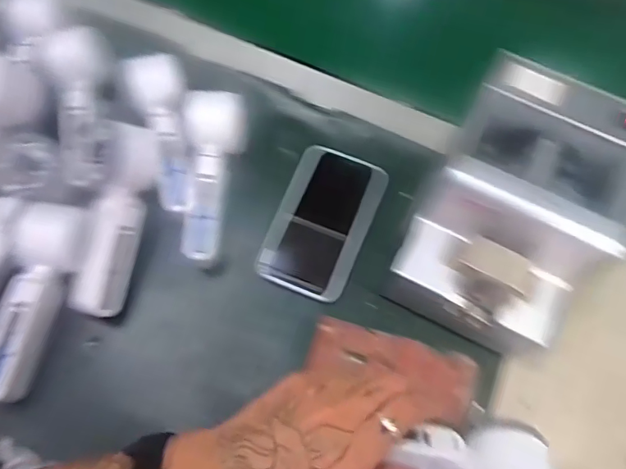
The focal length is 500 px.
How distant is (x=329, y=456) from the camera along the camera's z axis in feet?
0.984

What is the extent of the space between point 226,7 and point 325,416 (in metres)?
1.143

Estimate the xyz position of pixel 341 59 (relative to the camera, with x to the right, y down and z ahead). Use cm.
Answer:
(8.2, -50.4, 143.3)

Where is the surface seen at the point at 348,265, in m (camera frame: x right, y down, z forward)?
(0.033, 0.028, 0.460)

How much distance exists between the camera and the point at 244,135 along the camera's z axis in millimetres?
477

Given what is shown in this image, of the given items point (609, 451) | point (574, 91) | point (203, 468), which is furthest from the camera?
point (609, 451)

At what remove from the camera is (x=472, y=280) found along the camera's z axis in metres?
0.378

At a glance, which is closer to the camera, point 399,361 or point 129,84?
point 399,361

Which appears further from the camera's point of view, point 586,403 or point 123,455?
point 586,403

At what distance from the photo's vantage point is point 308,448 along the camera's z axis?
305 mm

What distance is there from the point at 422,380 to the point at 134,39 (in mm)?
439

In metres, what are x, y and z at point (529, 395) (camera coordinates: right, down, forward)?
(0.188, 0.140, 0.437)

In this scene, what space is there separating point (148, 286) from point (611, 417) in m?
0.421

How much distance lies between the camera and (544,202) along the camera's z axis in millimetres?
339

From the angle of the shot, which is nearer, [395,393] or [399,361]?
[395,393]

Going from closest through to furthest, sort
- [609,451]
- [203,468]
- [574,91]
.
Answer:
[203,468] → [574,91] → [609,451]

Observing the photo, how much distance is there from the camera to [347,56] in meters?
1.432

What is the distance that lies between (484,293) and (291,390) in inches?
6.37

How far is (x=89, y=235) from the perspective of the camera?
0.427 meters

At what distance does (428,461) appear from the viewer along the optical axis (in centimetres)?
33.2

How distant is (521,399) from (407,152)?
24.4cm

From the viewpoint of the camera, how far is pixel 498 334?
0.440 m

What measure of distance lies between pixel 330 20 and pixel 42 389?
121.9 cm
